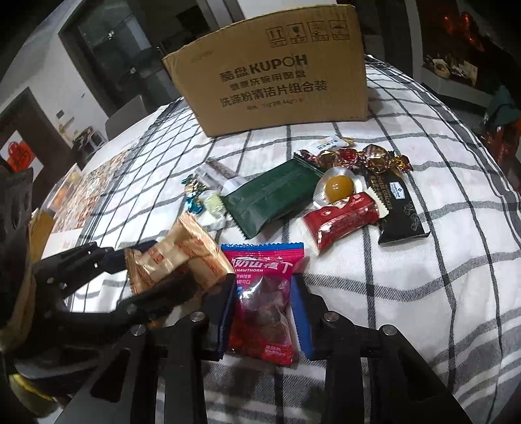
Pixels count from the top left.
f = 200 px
### real length of the dark green packet seen at (x=285, y=189) in mm?
82

### Distance, the cardboard box seen at (x=286, y=67) to the yellow jelly seen at (x=339, y=187) in mm?
145

### What's the camera depth reading for the cardboard box seen at (x=286, y=67) in mm?
165

